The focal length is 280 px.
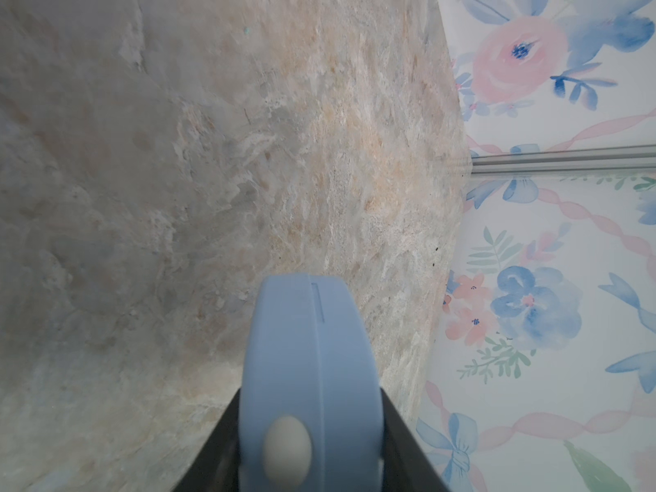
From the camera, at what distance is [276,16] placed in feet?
0.553

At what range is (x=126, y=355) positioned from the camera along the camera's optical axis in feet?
0.402

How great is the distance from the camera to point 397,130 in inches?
12.53

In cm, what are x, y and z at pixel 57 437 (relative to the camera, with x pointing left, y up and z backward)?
(10.9, -7.2, -10.5)

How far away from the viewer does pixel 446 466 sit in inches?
20.70

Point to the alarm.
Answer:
(309,340)

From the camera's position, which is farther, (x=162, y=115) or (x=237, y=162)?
(x=237, y=162)

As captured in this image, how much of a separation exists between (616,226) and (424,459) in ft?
2.324

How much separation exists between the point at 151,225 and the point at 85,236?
0.081ft

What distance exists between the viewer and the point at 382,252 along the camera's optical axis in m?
0.325

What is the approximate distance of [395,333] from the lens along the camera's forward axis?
388mm

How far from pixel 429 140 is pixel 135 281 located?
15.46 inches

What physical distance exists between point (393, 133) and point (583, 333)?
1.633 ft

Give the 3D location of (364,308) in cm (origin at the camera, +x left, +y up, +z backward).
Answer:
(-3.9, -6.4, -30.3)

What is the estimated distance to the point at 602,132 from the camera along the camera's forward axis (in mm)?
532

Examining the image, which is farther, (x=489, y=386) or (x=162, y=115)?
(x=489, y=386)

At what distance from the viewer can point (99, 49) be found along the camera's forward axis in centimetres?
10.4
